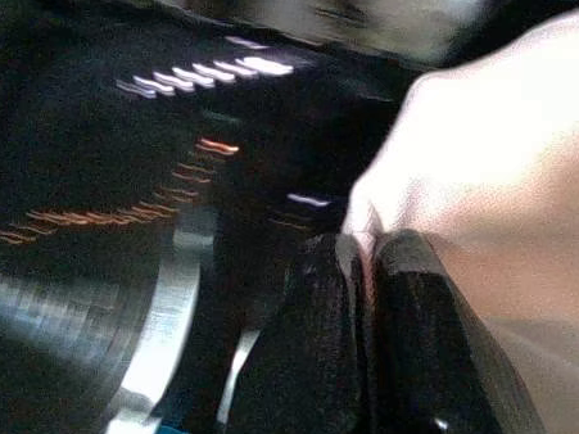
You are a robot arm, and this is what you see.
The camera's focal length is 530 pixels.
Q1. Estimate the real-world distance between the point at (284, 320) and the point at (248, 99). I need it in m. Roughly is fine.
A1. 0.36

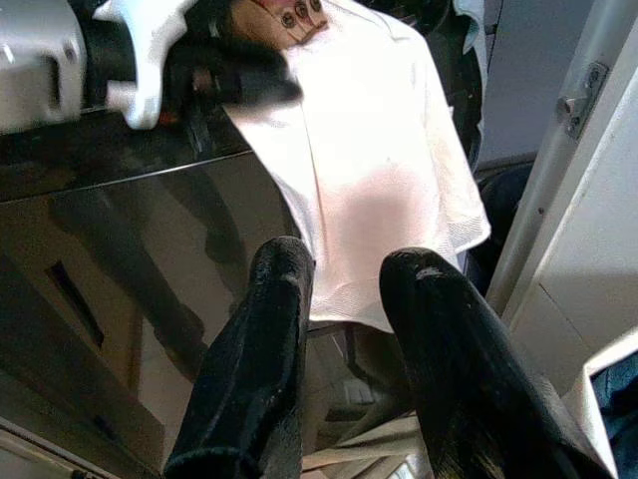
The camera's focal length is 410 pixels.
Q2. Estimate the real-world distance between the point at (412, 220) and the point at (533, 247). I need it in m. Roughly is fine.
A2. 0.15

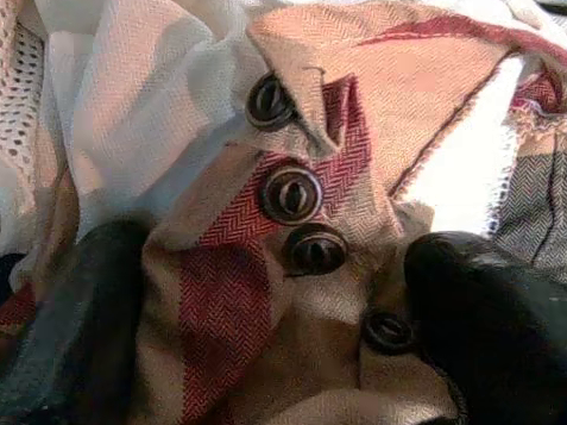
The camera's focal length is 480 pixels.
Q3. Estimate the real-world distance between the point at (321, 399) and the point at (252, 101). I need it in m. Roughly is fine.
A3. 0.05

